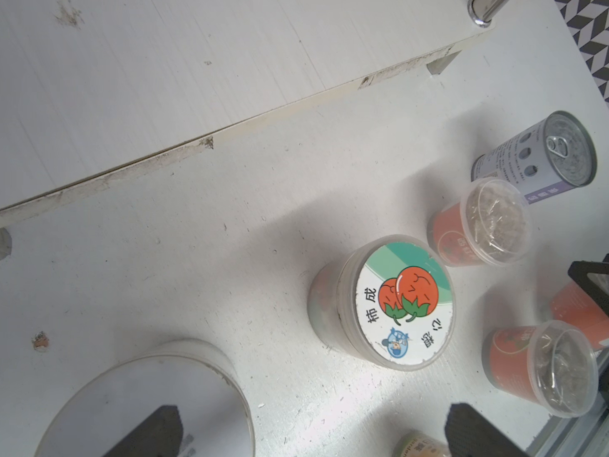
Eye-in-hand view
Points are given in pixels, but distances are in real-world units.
Input: what is distance between point (490, 82) and point (154, 78)
Output: approx. 42.2 cm
Input: How much is the distance from point (476, 303) to point (326, 153)?
Output: approx. 22.6 cm
Input: Please tell me the depth of point (65, 154) as seen from the camera.
Output: approx. 15.9 cm
Input: Find the difference in distance from the camera, point (490, 82) versus point (398, 302).
Output: approx. 22.4 cm
Input: Depth of point (195, 119) from the viewer?
Output: approx. 18.8 cm
Input: Given point (476, 303) and point (154, 78), return the one farther from the camera.
Output: point (476, 303)
Input: Estimate depth: point (326, 153).
Output: approx. 29.2 cm
